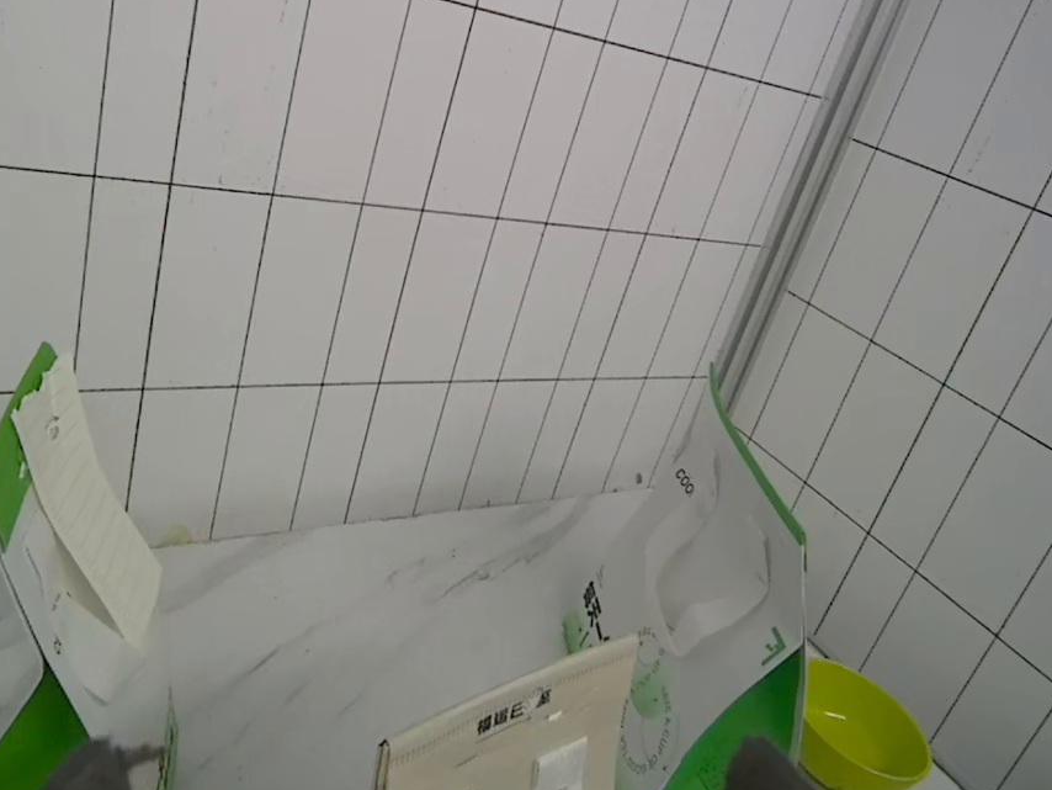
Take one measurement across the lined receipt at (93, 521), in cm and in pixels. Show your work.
Actual size ≈ 13.0 cm
Opposite edges: (36, 390), (145, 637)
Size in pixels = √((145 - 36)² + (637 - 390)²) = 270 px
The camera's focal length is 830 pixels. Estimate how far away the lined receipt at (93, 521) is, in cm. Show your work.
Distance = focal length · actual size / size in pixels = 830 · 13.0 / 270 = 40.0 cm
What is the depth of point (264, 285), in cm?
66.8
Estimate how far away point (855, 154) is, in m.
0.862
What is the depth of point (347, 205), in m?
0.673
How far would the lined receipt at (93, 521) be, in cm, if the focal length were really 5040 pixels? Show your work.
Distance = focal length · actual size / size in pixels = 5040 · 13.0 / 270 = 242.7 cm
